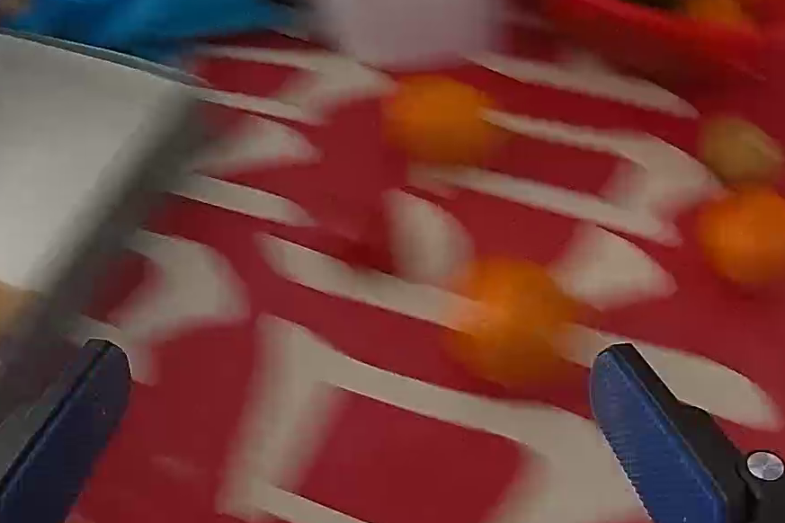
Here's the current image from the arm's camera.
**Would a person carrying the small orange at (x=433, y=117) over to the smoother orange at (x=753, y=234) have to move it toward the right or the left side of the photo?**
right

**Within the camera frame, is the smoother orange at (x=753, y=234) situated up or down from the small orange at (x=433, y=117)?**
down

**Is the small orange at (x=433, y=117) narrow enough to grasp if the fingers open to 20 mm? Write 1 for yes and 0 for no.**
0

